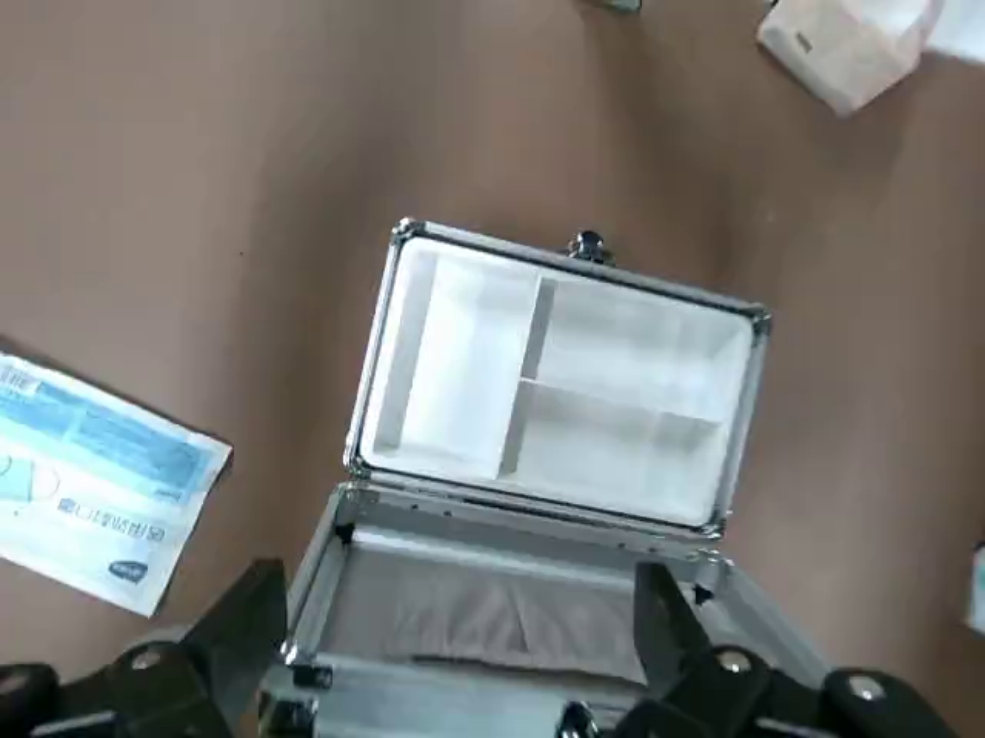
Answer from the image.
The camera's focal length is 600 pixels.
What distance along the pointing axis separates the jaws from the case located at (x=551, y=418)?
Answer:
0.256 meters
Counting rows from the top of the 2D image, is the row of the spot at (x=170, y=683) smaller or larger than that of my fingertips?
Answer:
larger
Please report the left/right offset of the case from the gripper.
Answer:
0.043 meters to the right
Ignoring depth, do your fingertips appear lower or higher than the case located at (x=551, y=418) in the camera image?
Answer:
lower
